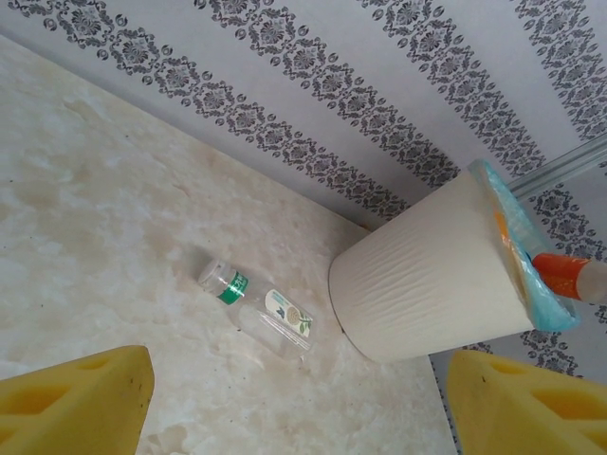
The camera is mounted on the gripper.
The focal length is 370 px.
How far from the camera would you say point x=32, y=157 is? Write numbers in words.
thirty-nine centimetres
How far from the camera would you say point x=535, y=152 is? Write numbers in words.
seventy-five centimetres
How far from the camera would you say point x=423, y=228 is? Write numbers in words.
fifty-four centimetres
How far from the camera would you say point x=215, y=352 is? Write numbers in words.
forty-four centimetres
How far from the camera would you say point x=92, y=424 is? Write numbers in words.
seven centimetres
